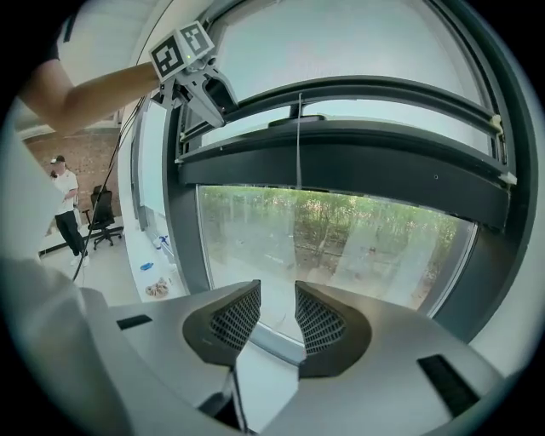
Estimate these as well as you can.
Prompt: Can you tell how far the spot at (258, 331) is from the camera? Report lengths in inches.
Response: 17.4in

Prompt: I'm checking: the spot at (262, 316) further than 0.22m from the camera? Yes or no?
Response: yes

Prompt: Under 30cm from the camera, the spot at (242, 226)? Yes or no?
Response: no

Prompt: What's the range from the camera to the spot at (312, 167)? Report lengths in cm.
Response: 18.5cm

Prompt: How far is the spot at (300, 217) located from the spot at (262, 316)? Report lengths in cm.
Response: 47.0cm

